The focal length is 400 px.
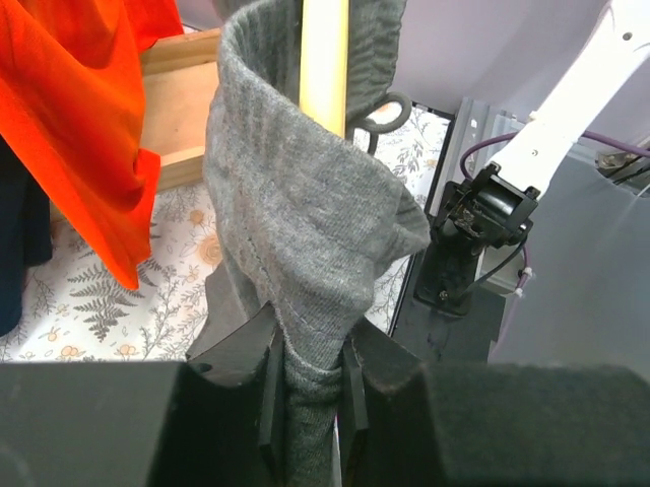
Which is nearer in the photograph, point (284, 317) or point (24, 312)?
point (284, 317)

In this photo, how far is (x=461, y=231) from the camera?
477mm

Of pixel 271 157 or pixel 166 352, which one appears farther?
pixel 166 352

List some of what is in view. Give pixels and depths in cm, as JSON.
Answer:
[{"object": "shorts", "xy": [295, 213], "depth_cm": 9.3}]

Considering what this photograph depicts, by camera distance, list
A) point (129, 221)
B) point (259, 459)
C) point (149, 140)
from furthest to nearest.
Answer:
1. point (149, 140)
2. point (129, 221)
3. point (259, 459)

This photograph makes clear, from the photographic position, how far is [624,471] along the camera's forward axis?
0.092ft

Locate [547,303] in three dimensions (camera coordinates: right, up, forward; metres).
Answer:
(0.306, -0.075, 0.523)

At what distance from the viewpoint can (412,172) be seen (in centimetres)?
59.7

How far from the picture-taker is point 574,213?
1.966ft

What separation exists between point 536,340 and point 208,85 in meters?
0.596

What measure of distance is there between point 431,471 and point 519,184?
0.433 metres

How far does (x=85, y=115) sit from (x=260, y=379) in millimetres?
312

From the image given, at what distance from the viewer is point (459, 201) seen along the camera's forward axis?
1.416ft

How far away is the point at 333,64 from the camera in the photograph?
0.362 ft

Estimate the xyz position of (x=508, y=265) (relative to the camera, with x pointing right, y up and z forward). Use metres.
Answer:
(0.260, -0.025, 0.539)

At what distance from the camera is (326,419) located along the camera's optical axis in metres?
0.096

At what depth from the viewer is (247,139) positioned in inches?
3.94

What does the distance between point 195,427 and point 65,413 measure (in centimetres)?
1.3
